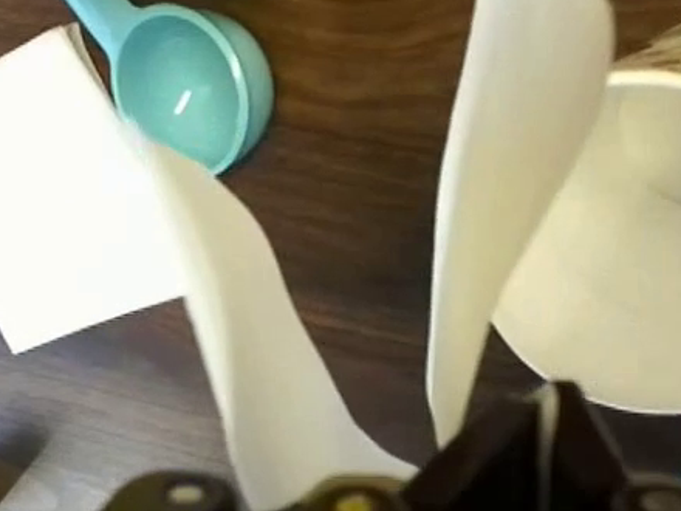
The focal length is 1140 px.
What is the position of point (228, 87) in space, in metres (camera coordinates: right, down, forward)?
(-0.041, -0.060, 0.413)

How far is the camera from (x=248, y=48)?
40.7 centimetres

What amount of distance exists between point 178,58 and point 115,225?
9.4cm

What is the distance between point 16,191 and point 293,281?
13.1cm

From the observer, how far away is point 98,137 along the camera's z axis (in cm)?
46.3

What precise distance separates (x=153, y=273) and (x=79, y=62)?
0.304ft

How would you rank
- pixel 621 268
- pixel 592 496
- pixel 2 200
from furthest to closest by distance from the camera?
pixel 2 200, pixel 621 268, pixel 592 496

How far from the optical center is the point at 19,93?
0.471 m

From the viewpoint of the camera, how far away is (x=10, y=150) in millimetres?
487

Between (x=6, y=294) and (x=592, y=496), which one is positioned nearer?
(x=592, y=496)

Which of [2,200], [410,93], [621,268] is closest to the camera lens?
[621,268]

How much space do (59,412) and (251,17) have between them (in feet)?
0.793

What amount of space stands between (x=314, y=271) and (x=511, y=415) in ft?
1.016

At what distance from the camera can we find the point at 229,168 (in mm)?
417

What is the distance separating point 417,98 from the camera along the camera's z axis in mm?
409

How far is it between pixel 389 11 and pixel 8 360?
0.279 m

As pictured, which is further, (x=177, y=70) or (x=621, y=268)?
(x=177, y=70)

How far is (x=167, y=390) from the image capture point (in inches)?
20.61

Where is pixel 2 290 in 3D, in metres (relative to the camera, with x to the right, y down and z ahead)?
(-0.157, 0.016, 0.522)

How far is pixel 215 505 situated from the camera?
0.122 m

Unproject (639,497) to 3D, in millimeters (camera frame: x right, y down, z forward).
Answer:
(34, 27, 127)

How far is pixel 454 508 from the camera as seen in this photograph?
12.6 centimetres

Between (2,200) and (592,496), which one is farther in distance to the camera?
(2,200)
